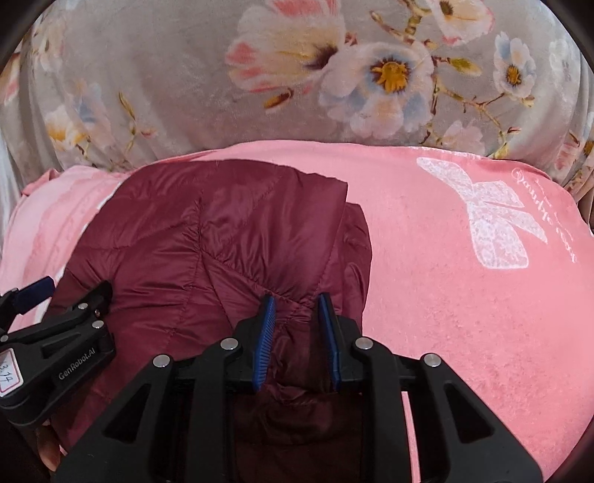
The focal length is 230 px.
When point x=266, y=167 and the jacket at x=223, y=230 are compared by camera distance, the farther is point x=266, y=167.
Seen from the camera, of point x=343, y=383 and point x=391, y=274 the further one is point x=391, y=274.
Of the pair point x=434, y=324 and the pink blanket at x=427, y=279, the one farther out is the pink blanket at x=427, y=279.
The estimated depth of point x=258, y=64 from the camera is 254 mm.
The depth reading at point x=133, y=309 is 101 mm.
